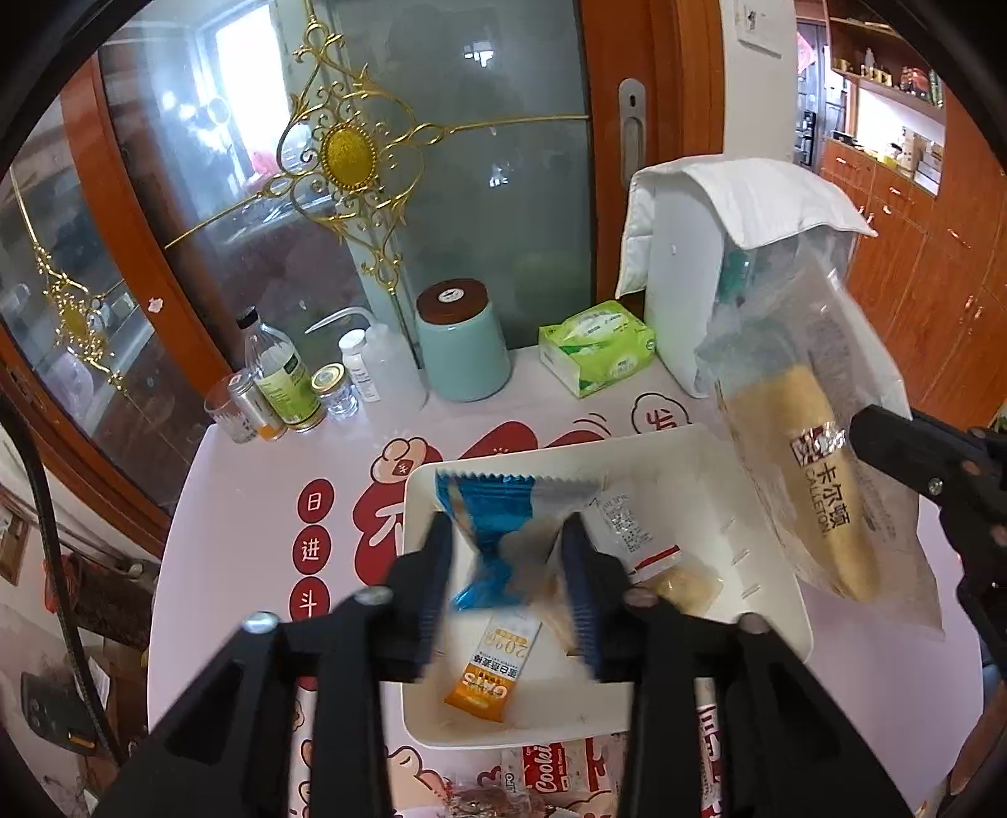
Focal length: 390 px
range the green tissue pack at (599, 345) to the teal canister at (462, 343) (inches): 6.4
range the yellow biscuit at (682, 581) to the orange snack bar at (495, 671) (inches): 7.0
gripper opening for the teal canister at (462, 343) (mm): 99
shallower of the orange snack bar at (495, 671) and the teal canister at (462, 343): orange snack bar
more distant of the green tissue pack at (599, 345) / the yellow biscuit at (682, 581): green tissue pack
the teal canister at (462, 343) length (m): 0.156
